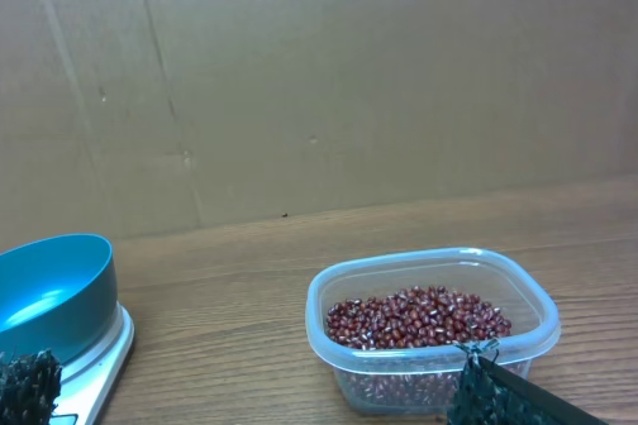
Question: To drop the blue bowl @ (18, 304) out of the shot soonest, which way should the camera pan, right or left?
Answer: right

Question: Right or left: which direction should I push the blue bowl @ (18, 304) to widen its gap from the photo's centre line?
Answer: left

